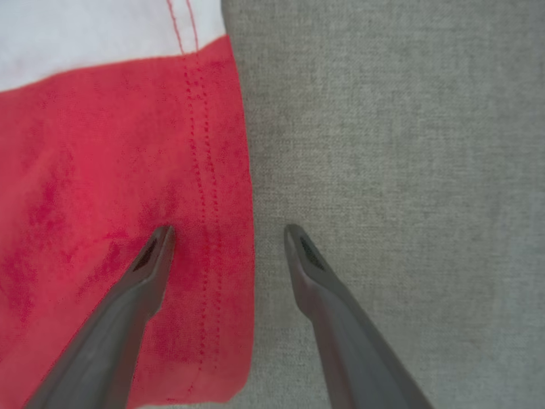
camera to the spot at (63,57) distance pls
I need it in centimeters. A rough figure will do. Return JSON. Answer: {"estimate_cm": 9}
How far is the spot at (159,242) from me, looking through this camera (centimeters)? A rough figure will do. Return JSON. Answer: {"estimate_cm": 9}
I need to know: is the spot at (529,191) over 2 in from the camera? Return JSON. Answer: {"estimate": true}
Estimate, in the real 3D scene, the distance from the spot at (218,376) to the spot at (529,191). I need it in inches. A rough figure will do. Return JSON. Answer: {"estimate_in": 5}
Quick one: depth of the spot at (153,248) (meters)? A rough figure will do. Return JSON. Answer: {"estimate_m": 0.09}
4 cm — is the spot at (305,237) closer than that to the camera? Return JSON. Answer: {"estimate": false}
